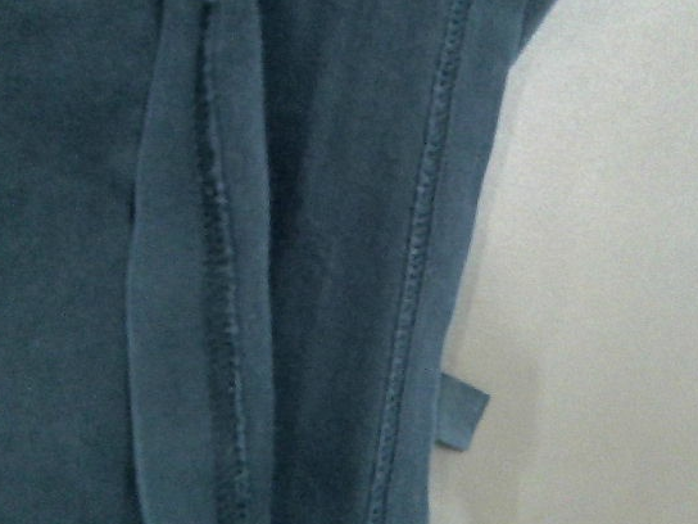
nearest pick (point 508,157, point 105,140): point 105,140
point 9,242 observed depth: 119 mm
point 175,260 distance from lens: 126 mm
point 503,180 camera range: 155 mm
